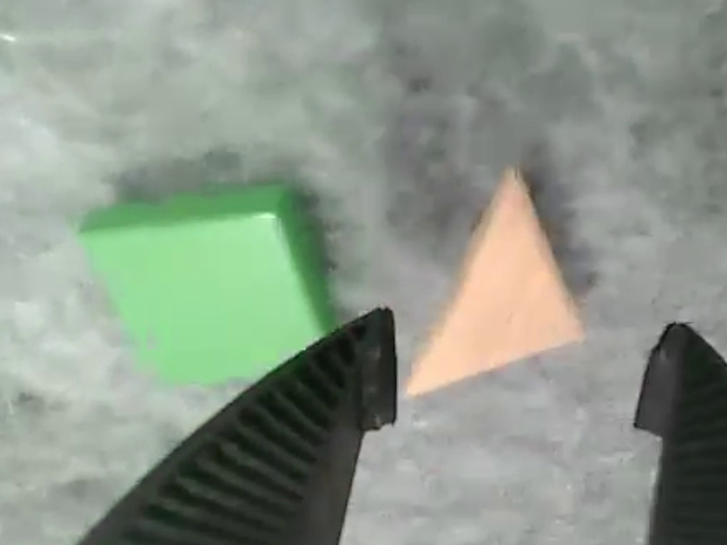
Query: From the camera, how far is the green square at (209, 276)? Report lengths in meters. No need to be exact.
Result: ~0.12m
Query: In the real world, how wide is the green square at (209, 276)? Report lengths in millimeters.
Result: ~36mm
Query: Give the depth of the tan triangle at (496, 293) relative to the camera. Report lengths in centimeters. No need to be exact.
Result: ~13cm
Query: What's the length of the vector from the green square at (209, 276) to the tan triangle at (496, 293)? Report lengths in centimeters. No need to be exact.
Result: ~5cm
